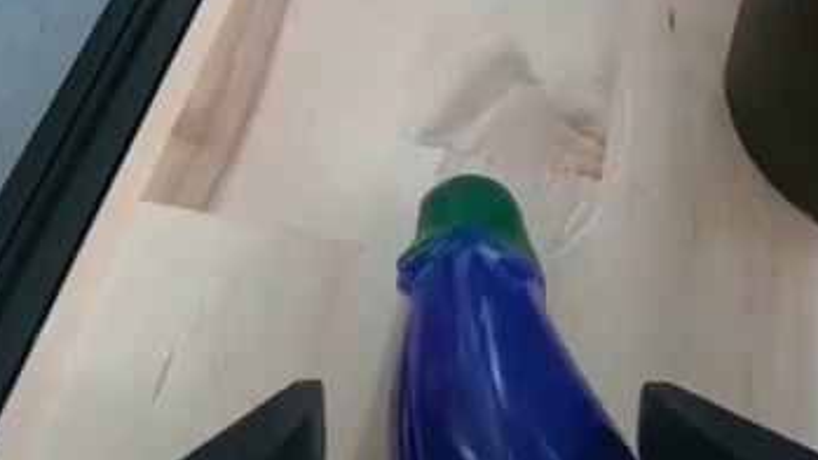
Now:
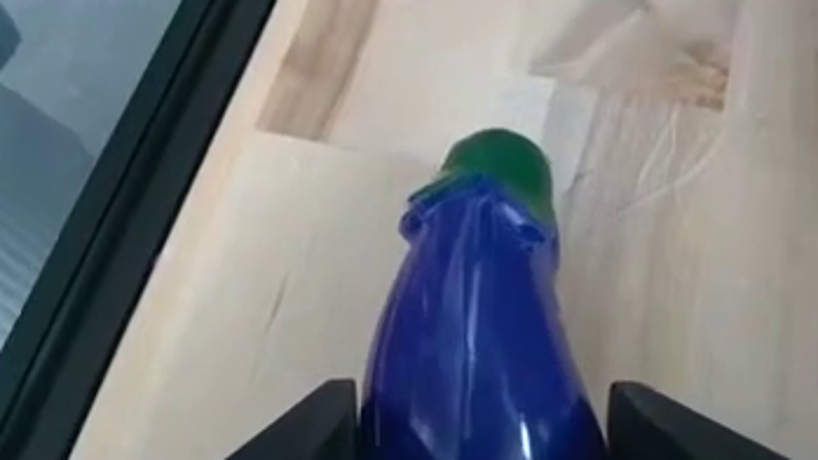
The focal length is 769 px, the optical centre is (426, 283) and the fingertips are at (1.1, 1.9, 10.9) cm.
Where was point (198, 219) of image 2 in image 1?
[86, 282]
